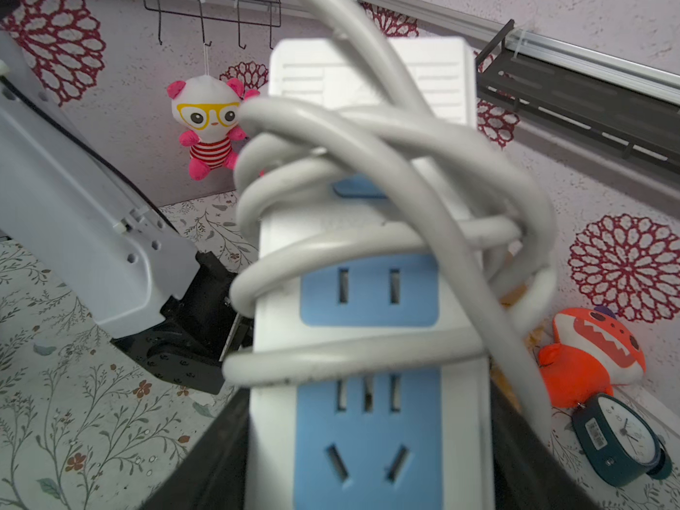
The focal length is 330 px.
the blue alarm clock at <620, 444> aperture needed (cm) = 9.4
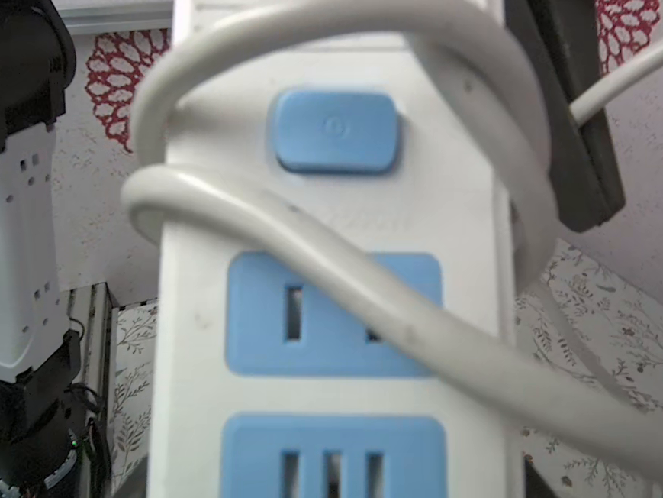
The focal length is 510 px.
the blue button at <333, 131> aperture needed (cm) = 1.2
